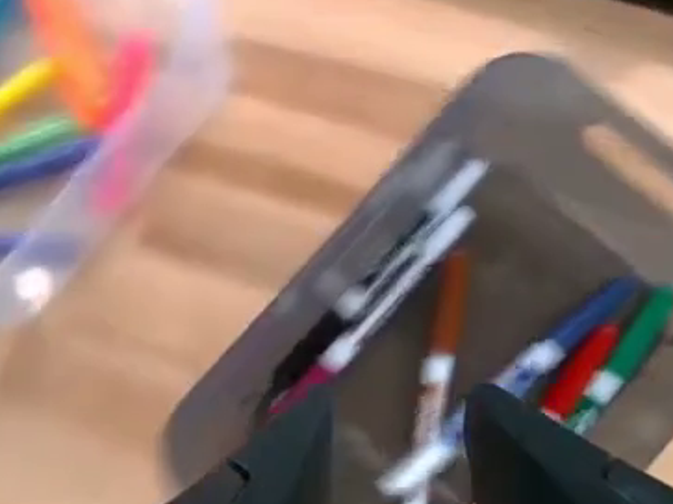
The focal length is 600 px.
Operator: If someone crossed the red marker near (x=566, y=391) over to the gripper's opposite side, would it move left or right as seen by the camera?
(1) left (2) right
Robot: 1
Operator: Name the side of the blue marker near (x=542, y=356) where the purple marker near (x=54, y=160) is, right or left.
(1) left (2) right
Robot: 1
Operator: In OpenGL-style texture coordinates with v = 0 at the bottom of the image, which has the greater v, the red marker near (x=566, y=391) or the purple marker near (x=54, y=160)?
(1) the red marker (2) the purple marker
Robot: 2
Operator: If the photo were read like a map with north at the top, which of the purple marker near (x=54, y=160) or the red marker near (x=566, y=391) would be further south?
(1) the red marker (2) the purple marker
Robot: 1
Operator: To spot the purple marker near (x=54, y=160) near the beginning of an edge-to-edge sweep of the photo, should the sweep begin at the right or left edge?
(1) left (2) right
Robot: 1
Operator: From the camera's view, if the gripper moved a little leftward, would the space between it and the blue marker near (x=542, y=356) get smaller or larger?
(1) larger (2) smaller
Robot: 1
